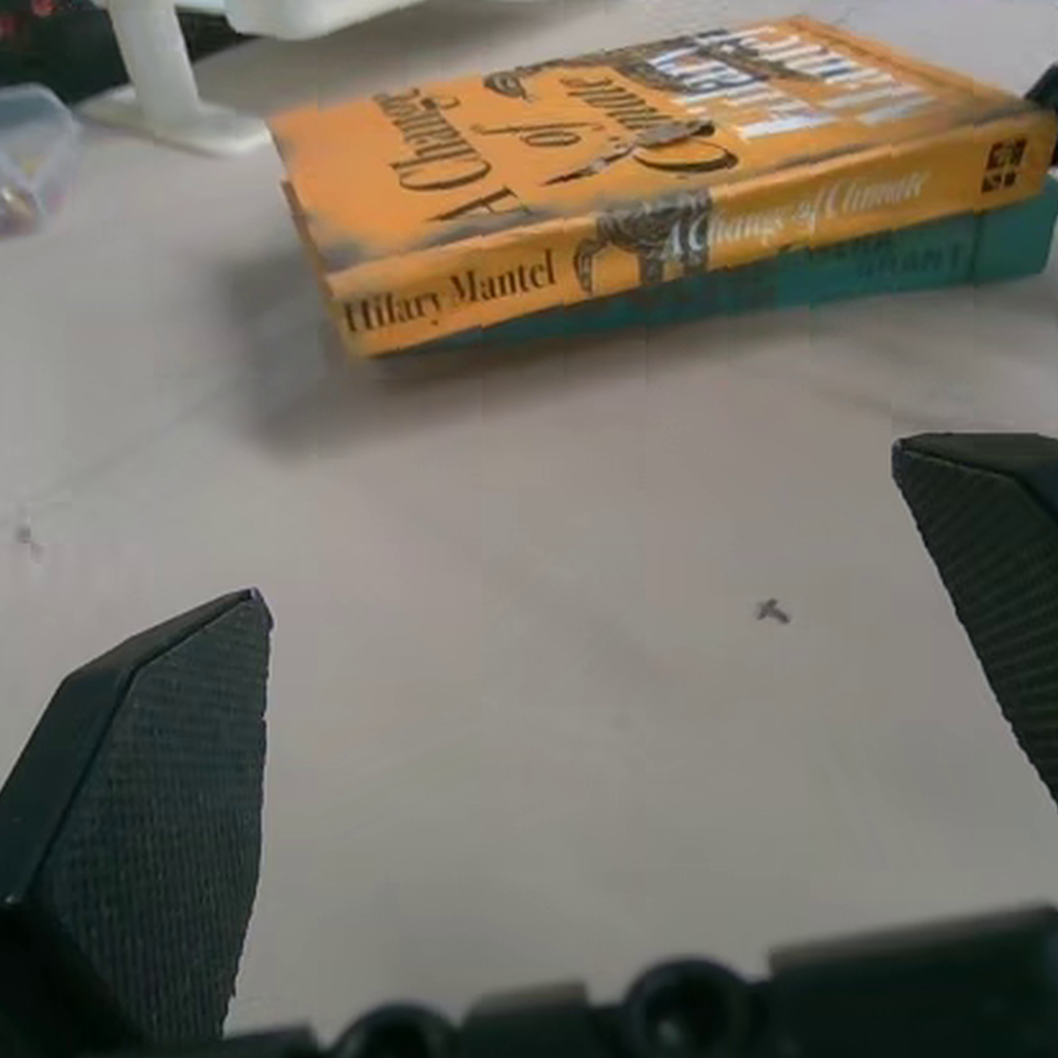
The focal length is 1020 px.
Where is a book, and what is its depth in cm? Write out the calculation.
Location: (485, 201)
Opposite edges: (302, 240), (984, 85)
Span in pixels = sqrt((984 - 302)^2 + (240 - 85)^2) = 699 px
True span: about 22.7 cm
Depth = focal length * true span / span in pixels = 1020 * 22.7 / 699 = 33.1 cm
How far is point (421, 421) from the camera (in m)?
0.30
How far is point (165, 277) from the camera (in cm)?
40.8
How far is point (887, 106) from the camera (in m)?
0.33
